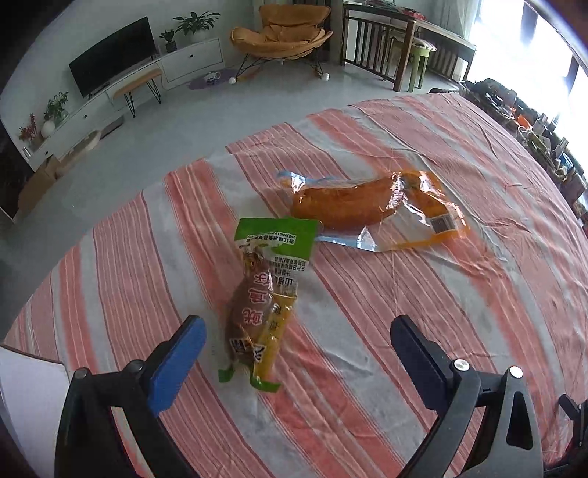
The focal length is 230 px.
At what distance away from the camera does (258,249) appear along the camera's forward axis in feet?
0.52

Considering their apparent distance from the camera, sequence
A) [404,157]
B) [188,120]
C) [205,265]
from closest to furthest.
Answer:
[205,265], [404,157], [188,120]

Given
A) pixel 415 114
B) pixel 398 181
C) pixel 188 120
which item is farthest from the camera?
pixel 188 120

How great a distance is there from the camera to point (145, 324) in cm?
14.8

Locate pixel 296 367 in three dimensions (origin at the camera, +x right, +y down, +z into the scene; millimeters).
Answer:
(0, 79, 138)

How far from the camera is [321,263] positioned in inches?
6.74

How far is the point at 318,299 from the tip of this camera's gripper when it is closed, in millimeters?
33

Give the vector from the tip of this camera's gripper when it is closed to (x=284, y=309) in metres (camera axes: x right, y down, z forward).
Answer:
(-0.008, 0.003, 0.010)

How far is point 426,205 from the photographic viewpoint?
0.19 meters

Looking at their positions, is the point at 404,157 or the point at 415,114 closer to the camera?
the point at 404,157

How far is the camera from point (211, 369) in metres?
0.14

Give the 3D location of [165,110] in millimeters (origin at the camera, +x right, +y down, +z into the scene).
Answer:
(-1076, -1146, 1351)

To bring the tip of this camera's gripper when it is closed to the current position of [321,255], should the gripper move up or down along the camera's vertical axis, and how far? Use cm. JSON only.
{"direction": "up", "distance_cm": 3.1}

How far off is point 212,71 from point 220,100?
0.86 m

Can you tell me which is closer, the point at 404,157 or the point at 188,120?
the point at 404,157

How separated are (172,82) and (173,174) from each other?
7.543 feet

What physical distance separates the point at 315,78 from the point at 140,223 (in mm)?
1862

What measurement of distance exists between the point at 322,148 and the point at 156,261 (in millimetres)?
206

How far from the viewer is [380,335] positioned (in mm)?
145

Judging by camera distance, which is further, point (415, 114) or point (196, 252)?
point (415, 114)

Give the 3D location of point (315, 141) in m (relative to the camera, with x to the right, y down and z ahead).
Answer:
(0.022, -0.125, 0.238)

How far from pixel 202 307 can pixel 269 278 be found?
6.0 cm

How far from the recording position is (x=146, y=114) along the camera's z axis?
138.6 cm

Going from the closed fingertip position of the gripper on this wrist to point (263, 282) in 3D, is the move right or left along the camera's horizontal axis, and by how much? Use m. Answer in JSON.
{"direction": "left", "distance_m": 0.021}

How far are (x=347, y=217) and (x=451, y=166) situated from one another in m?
0.19

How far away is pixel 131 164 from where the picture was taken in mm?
1065

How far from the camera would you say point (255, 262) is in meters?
0.15
